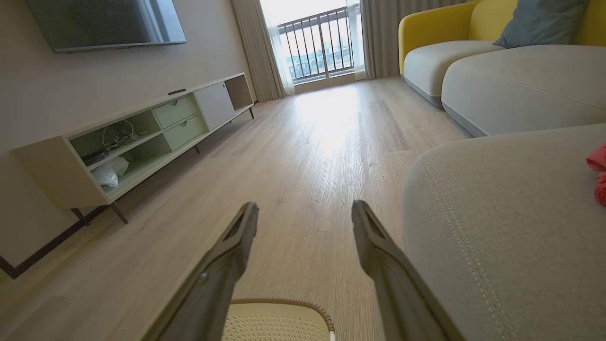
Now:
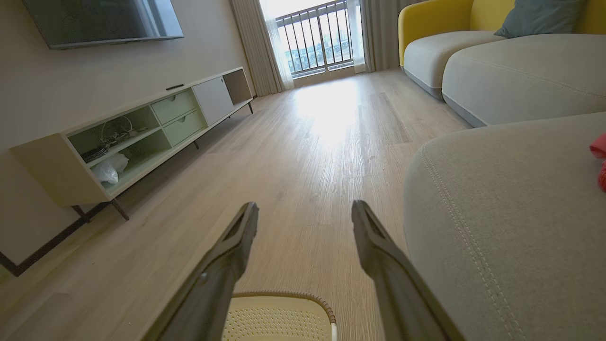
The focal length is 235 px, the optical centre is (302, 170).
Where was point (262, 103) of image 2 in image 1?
[263, 109]
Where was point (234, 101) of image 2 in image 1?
[235, 106]
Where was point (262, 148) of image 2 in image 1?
[262, 153]
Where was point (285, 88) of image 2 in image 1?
[286, 94]
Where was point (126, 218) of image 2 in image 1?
[125, 221]
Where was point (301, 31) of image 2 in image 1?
[302, 38]
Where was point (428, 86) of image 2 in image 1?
[427, 94]
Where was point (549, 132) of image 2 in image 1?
[547, 143]
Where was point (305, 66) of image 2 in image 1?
[306, 72]
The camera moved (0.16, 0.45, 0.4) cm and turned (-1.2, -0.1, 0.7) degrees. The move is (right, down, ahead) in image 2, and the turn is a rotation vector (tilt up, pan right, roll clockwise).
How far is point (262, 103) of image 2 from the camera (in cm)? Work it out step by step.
Match in image 1: (263, 109)
Lens distortion: small
With the camera's turn undone = (263, 109) rotated by (1.2, 0.1, -0.7) degrees = (262, 104)
Disparity in y = 104 - 103 = 1 px, too small to triangulate
Estimated depth: about 297.6 cm
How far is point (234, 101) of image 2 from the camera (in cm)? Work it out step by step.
Match in image 1: (235, 106)
Lens distortion: small
With the camera's turn undone = (235, 106) rotated by (1.2, 0.1, -0.7) degrees = (234, 102)
Disparity in y = 102 - 101 = 1 px, too small to triangulate
Estimated depth: about 225.2 cm
